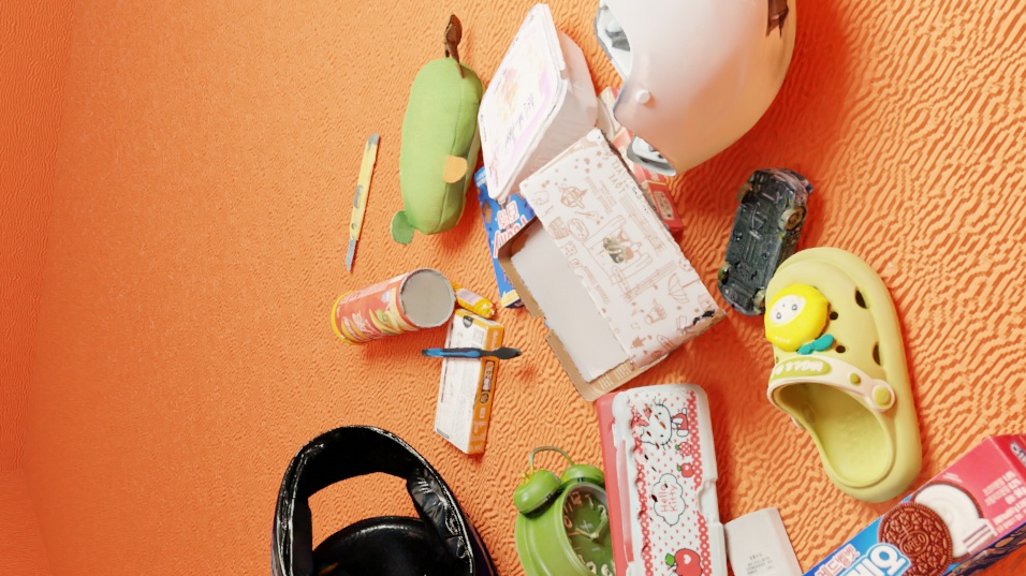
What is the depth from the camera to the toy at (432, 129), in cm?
107.9
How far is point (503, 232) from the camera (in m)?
1.017
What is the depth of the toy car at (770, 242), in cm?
77.3
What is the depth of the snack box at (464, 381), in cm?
112.1
